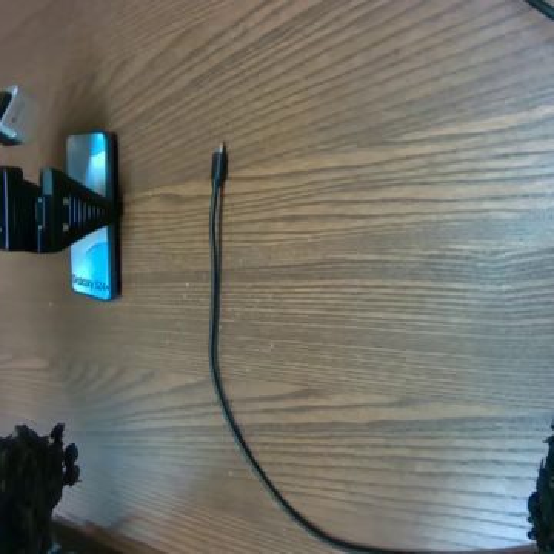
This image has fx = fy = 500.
Gripper needs to go left or right to reach the phone at (90, 148)? Tell me briefly. Confirmed: left.
Is the phone at (90, 148) beyond where the jaws end up after a 0.19 m advance along their pointing direction? Yes
